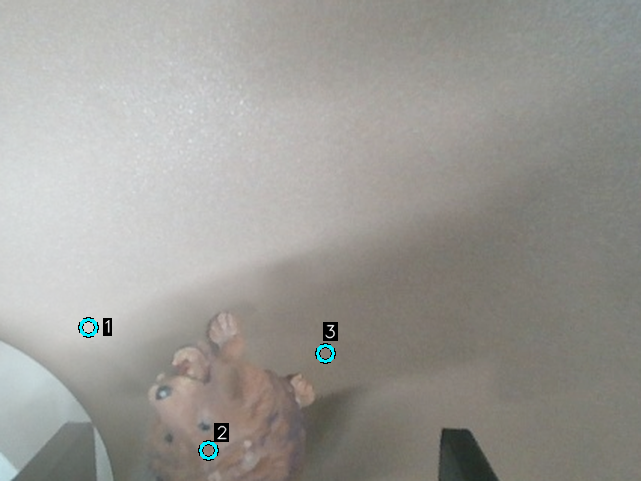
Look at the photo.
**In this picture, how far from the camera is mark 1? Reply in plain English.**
18.5cm from the camera.

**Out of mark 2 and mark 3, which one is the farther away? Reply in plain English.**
Mark 3 is the more distant one.

